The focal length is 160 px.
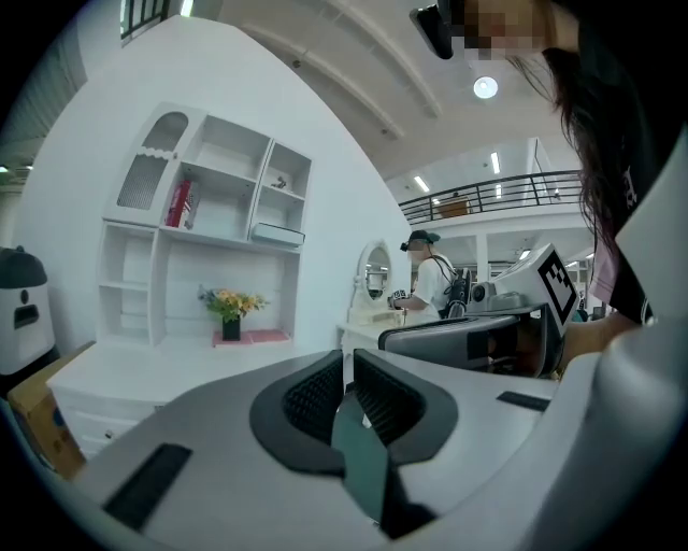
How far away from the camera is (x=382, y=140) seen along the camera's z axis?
419.8 cm

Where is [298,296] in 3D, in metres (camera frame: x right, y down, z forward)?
(-0.266, 0.137, 0.880)

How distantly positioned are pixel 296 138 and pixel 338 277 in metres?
1.229

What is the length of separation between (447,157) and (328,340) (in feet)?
18.356

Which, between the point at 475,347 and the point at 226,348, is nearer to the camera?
the point at 475,347

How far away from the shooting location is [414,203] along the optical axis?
14.576 feet

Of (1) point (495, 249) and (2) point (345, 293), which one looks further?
(1) point (495, 249)

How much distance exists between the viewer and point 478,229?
302.5 cm

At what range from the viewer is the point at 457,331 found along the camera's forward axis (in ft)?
0.274

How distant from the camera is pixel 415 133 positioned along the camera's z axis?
3873mm

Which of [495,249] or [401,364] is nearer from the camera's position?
[401,364]

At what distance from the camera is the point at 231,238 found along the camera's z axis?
652mm

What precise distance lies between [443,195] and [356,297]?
14.200 feet

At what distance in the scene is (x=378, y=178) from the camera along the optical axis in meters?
1.924

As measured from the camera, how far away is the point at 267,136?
713 mm

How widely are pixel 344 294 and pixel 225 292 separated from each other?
97.1 centimetres

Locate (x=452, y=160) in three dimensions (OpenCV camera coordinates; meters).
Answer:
(3.282, -3.446, 3.919)
